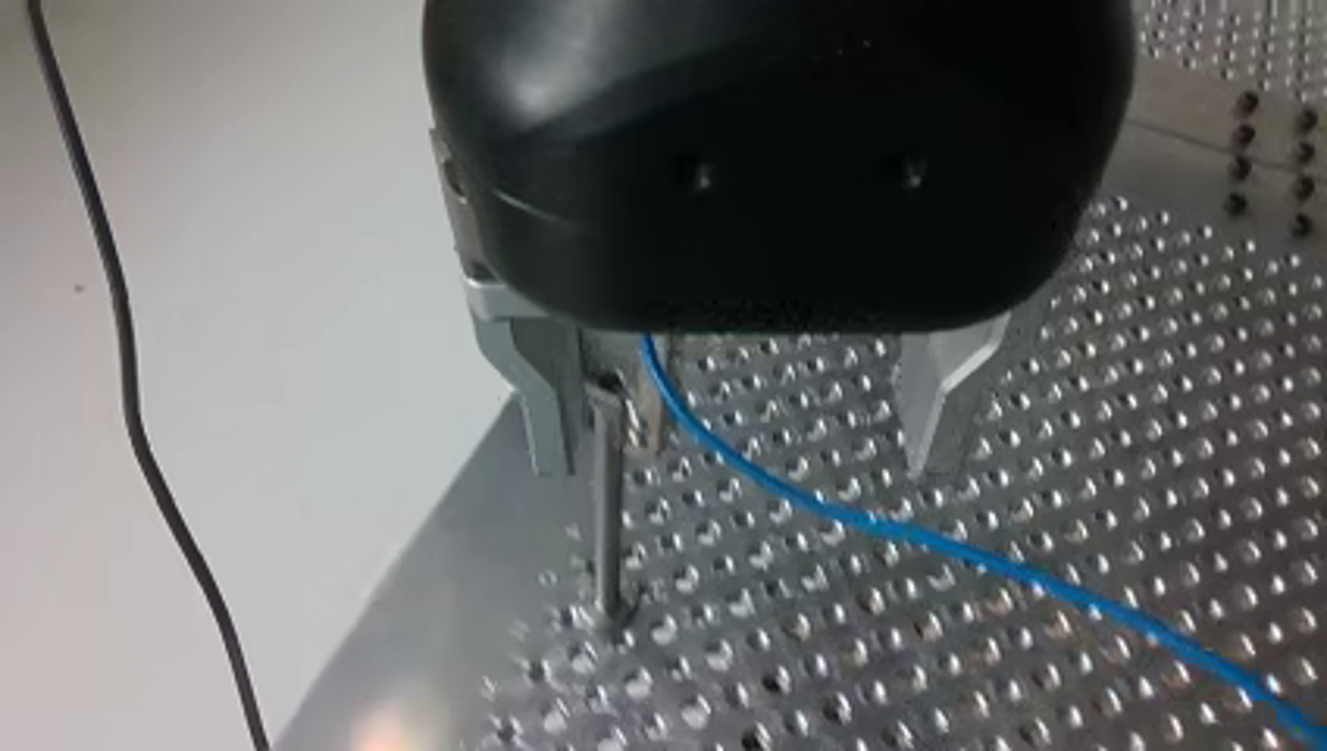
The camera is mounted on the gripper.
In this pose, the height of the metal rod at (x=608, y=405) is 0.12 m.
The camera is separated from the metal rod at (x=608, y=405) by 0.22 m.
